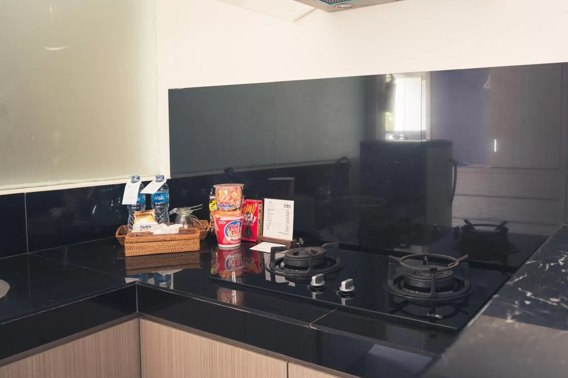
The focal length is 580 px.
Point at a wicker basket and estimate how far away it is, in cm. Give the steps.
Position in the image: (195, 223)
Edges: (114, 234), (208, 227)
Apparent size = sqrt((208 - 114)^2 + (234 - 227)^2) = 94 px
Actual size ≈ 32.1 cm
Depth = focal length * actual size / apparent size = 580 * 32.1 / 94 = 198.1 cm
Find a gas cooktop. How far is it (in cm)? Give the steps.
Position in the image: (370, 281)
Edges: (220, 267), (490, 295)
Apparent size = sqrt((490 - 220)^2 + (295 - 267)^2) = 271 px
Actual size ≈ 64.8 cm
Depth = focal length * actual size / apparent size = 580 * 64.8 / 271 = 138.7 cm
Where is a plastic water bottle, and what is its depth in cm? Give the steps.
Position in the image: (135, 205)
Edges: (131, 231), (139, 176)
Apparent size = sqrt((139 - 131)^2 + (231 - 176)^2) = 56 px
Actual size ≈ 19.4 cm
Depth = focal length * actual size / apparent size = 580 * 19.4 / 56 = 200.9 cm
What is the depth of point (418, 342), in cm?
112.5
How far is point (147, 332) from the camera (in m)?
1.512
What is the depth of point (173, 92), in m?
2.170
